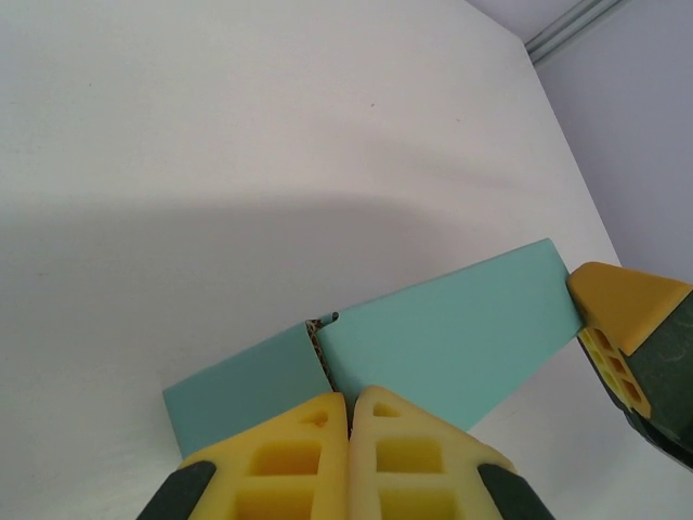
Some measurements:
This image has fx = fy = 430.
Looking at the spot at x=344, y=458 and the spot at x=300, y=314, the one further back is the spot at x=300, y=314.
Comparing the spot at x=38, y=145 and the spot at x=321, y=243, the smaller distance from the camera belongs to the spot at x=38, y=145.
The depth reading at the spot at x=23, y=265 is 0.141 metres.
